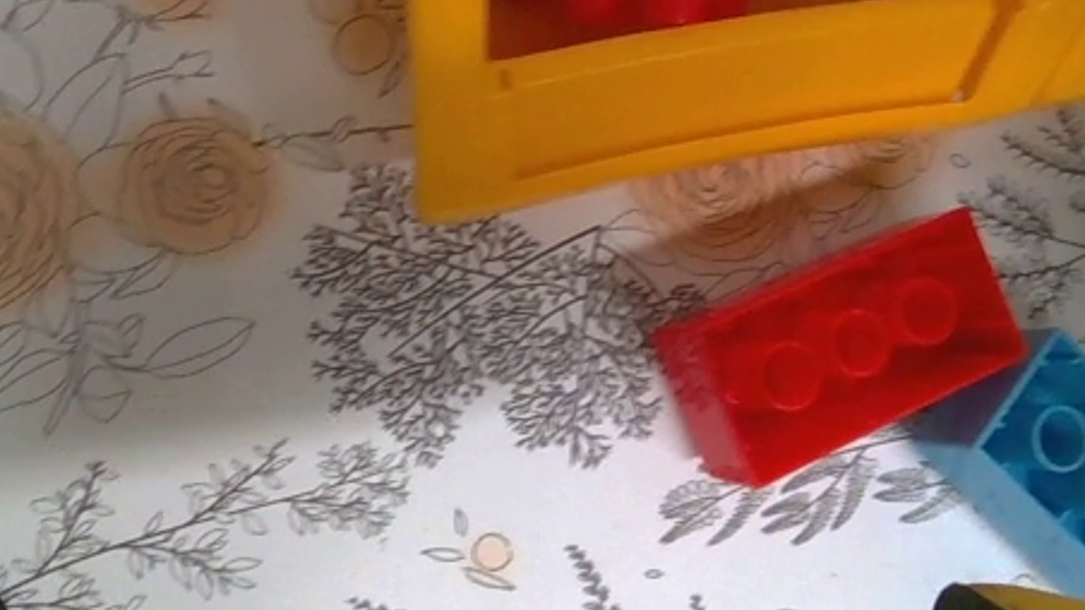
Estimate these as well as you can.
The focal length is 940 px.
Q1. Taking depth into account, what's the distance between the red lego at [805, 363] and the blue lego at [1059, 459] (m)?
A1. 0.059 m.

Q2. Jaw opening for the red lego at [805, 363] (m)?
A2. 0.033 m.

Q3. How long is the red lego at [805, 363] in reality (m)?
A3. 0.066 m.

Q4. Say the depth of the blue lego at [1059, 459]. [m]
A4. 0.183 m.

